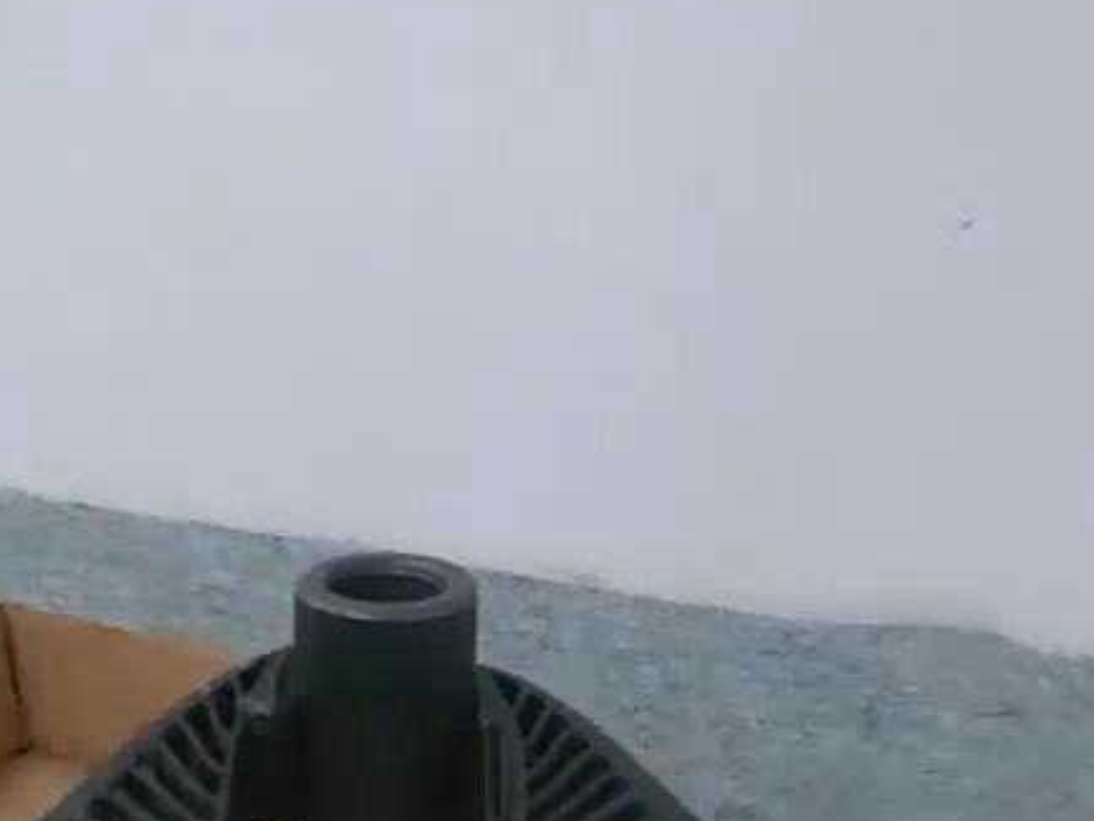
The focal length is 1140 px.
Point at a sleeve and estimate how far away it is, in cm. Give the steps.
Location: (385, 784)
Edges: (294, 745), (481, 745)
Apparent span = 481 - 294 = 187 px
Physical span ≈ 2.0 cm
Depth = focal length * physical span / apparent span = 1140 * 2.0 / 187 = 12.2 cm
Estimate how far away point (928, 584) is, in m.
0.397
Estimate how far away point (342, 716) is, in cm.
11.6
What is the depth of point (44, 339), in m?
0.393
